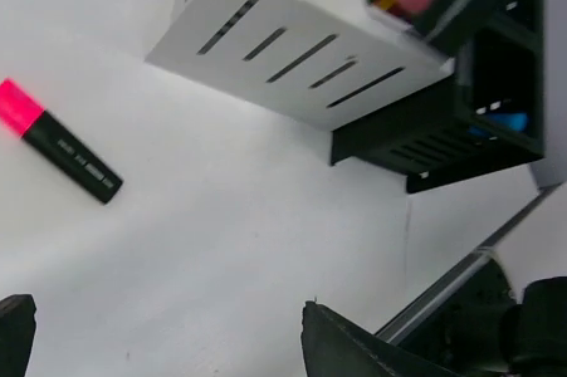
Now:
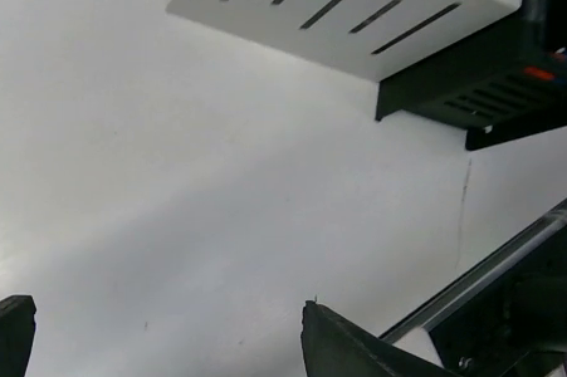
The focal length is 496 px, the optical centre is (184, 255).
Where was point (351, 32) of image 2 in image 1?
[310, 87]
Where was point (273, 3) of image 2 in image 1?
[244, 59]
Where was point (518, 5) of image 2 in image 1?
[451, 71]
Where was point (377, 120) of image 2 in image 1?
[332, 164]
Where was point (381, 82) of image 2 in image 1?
[334, 131]
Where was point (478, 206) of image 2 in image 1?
[419, 243]
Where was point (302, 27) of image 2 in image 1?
[268, 80]
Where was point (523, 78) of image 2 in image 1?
[456, 132]
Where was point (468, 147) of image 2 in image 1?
[408, 190]
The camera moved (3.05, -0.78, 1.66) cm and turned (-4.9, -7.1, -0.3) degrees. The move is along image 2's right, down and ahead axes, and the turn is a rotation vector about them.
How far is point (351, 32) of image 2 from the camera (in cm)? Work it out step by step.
In image 1: (310, 87)
Lens distortion: small
Without the rotation = (310, 87) rotated by (4.9, 7.1, 0.3) degrees = (385, 31)
Shift in x = 385 - 351 = 34 px
Pixels from centre = 385 - 184 = 201 px
Depth = (focal length · move right - pixels from centre · move ahead) / shift = (496 · 3.05 - 201 · 1.66) / 34 = (1512.8 - 333.66) / 34 = 1179.14 / 34 = 34.7 cm
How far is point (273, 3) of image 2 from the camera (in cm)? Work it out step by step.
In image 1: (244, 59)
Lens distortion: small
Without the rotation = (244, 59) rotated by (4.9, 7.1, 0.3) degrees = (313, 3)
Shift in x = 313 - 273 = 40 px
Pixels from centre = 313 - 184 = 129 px
Depth = (focal length · move right - pixels from centre · move ahead) / shift = (496 · 3.05 - 129 · 1.66) / 40 = (1512.8 - 214.14) / 40 = 1298.66 / 40 = 32.5 cm
